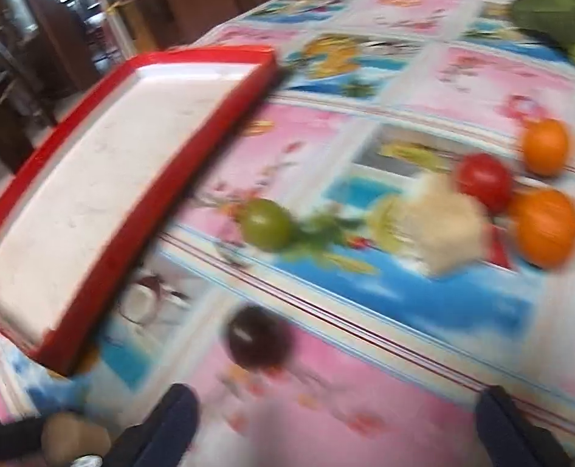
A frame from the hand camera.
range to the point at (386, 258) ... 16.8 centimetres
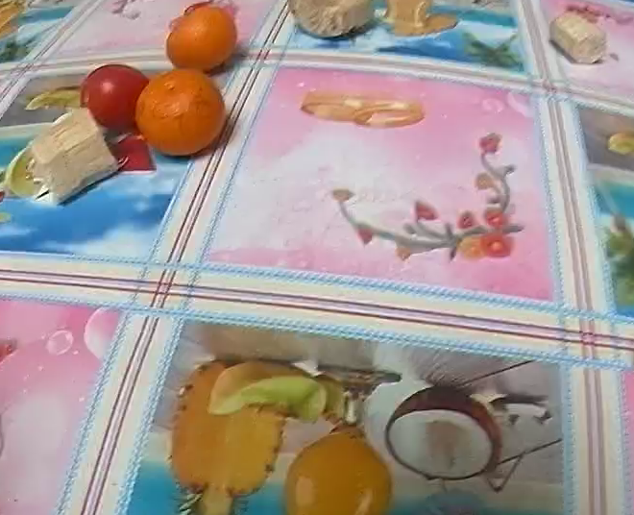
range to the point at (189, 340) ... 18.1 centimetres
